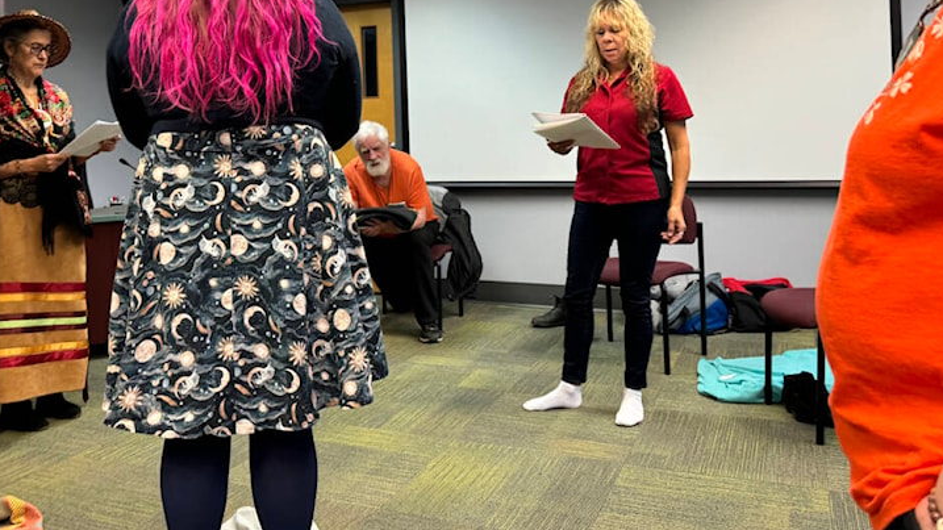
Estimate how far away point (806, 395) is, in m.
2.87
